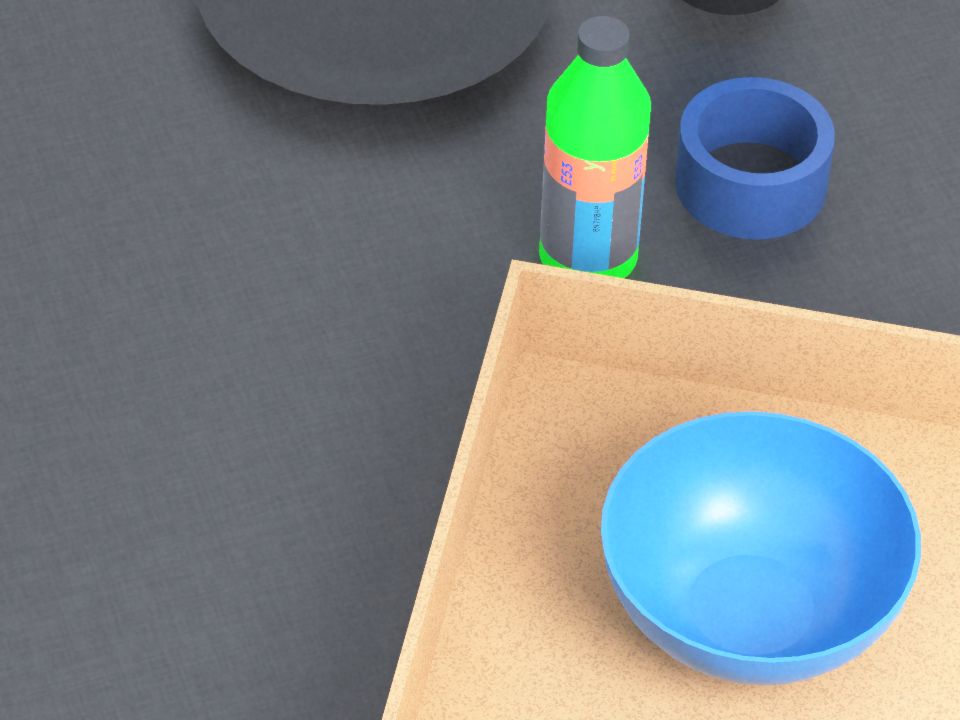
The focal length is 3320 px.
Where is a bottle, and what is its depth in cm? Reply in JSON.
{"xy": [595, 157], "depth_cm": 197.5}
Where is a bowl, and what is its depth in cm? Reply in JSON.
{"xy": [759, 546], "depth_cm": 191.7}
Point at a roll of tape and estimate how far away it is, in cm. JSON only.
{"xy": [760, 123], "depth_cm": 213.6}
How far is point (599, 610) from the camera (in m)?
1.89
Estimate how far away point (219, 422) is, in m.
1.98
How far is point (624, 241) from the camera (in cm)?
204.0
